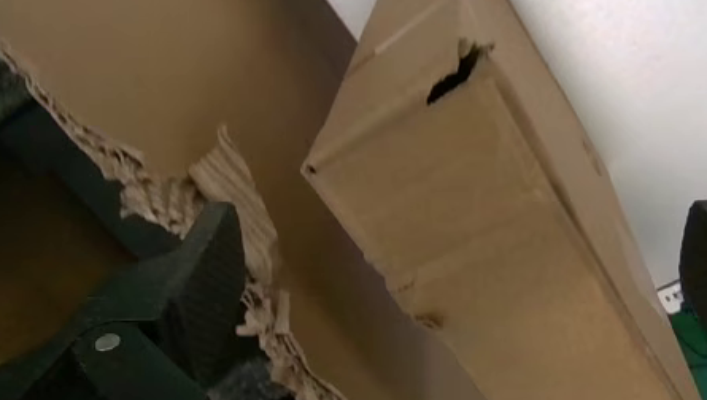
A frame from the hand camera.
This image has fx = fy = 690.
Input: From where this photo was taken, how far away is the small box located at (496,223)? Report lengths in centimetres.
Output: 17.2 centimetres
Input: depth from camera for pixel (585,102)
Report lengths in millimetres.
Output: 432 millimetres
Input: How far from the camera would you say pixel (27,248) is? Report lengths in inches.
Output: 19.9 inches
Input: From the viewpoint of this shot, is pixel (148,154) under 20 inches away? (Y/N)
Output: Y
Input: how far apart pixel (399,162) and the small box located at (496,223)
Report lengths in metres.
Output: 0.029 metres
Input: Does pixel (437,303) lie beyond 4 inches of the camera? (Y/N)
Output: Y
